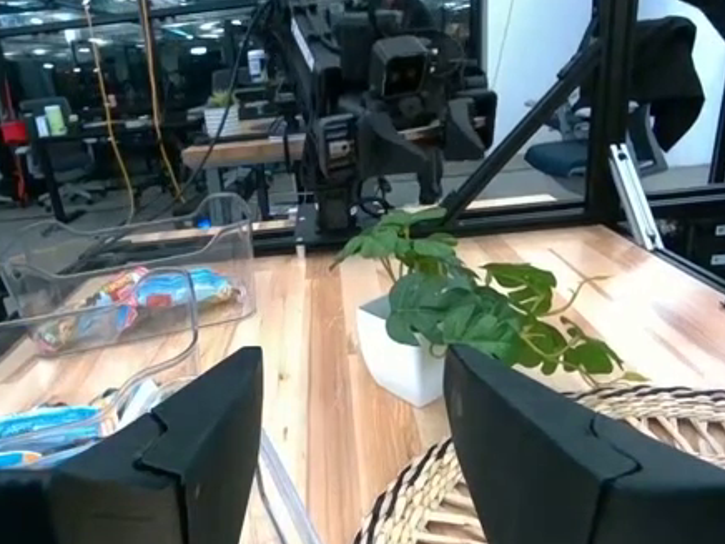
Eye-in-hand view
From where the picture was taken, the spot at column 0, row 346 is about 21.2 inches away.
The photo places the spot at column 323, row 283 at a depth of 25.6 inches.
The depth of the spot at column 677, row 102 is 85.0 inches.
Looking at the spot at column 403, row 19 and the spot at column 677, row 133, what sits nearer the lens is the spot at column 403, row 19.
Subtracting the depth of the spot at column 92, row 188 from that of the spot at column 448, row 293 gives -144.6 inches.
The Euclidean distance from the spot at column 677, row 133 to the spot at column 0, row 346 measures 95.0 inches.
